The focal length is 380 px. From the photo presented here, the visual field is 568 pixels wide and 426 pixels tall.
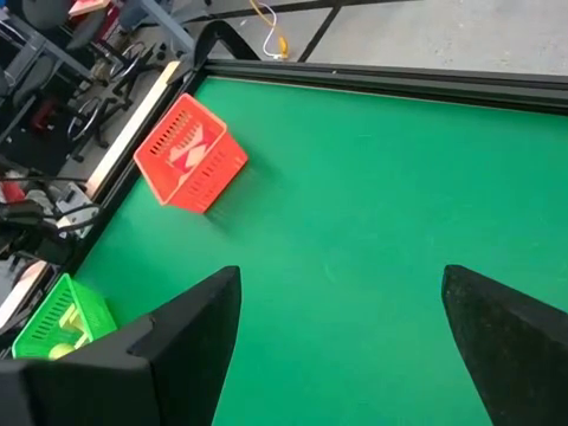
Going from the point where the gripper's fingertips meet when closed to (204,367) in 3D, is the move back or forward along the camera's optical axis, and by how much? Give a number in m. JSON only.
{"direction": "back", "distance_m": 0.031}

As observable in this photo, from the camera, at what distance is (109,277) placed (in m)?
0.529

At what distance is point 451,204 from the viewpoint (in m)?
0.279

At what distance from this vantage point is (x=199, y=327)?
0.243 feet

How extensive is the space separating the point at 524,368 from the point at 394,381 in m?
0.199

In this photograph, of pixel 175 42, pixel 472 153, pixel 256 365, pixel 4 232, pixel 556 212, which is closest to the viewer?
pixel 556 212

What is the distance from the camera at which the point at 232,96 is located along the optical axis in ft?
1.805

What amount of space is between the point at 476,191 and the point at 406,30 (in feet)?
4.886

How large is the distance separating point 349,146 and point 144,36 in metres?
3.565

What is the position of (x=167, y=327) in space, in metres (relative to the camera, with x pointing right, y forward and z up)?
(-0.021, 0.068, -0.020)

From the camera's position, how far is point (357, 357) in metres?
0.271

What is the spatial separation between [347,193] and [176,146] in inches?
10.30

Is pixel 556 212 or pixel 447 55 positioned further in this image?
pixel 447 55

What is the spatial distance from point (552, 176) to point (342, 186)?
16.5cm

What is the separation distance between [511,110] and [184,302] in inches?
11.78

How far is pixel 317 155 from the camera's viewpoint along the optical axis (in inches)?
15.39

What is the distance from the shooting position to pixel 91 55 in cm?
337.3

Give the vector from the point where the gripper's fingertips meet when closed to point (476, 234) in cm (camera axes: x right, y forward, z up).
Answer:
(11.8, 15.0, 0.4)

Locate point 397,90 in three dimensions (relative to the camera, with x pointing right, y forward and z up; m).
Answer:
(0.108, 0.358, 0.117)

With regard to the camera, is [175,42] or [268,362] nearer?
[268,362]

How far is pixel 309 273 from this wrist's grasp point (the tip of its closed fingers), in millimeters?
225

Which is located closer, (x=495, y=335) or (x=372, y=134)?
(x=495, y=335)

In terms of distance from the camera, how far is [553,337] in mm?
62

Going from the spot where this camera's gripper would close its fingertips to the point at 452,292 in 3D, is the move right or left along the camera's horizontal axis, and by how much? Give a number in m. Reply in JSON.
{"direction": "right", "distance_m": 0.028}

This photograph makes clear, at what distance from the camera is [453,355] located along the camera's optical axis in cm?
23.4

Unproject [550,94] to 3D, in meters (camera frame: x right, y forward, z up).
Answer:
(0.186, 0.254, 0.083)

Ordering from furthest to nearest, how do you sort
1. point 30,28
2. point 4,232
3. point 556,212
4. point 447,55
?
point 30,28 > point 447,55 > point 4,232 > point 556,212
